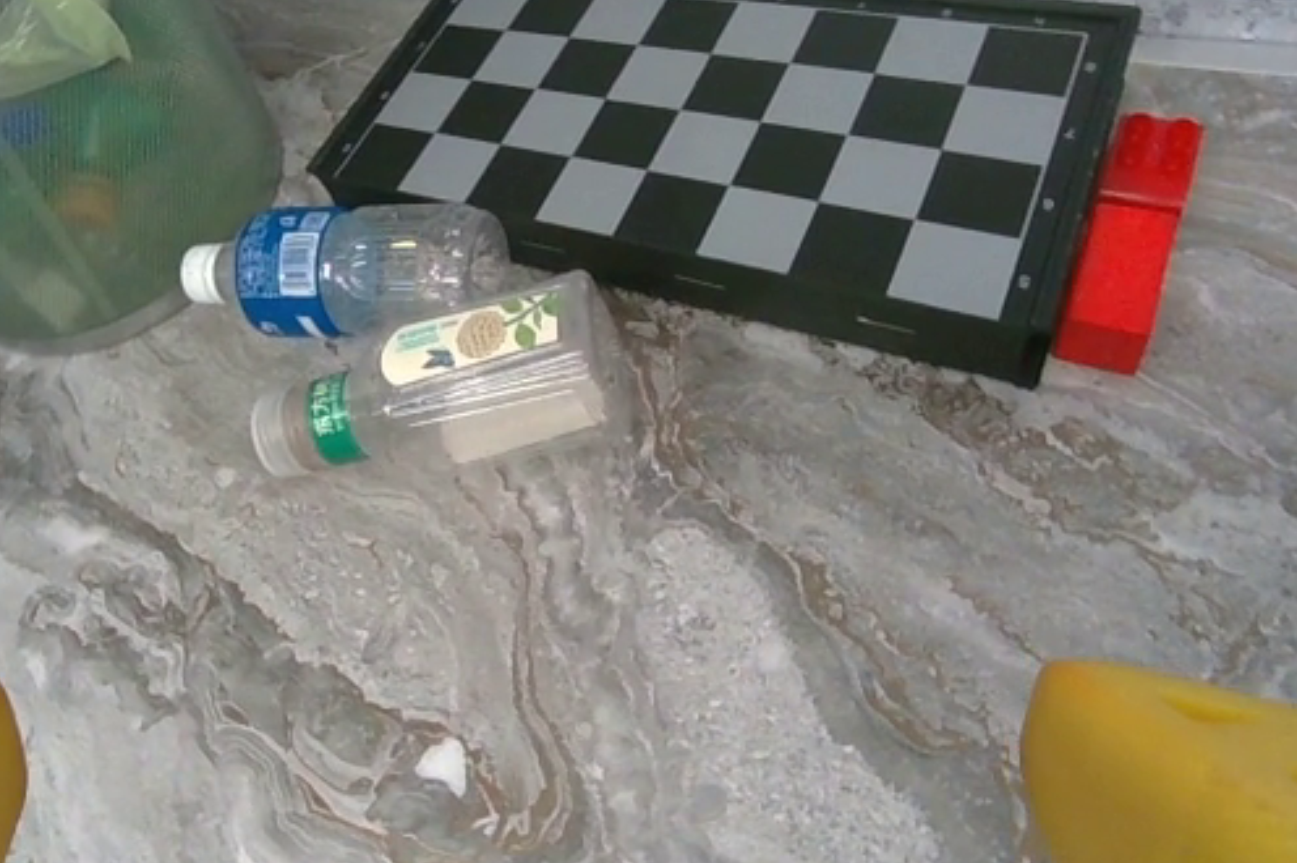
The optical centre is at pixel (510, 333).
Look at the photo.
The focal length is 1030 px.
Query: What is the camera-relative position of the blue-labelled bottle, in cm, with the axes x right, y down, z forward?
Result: (-6.9, -3.1, 46.1)
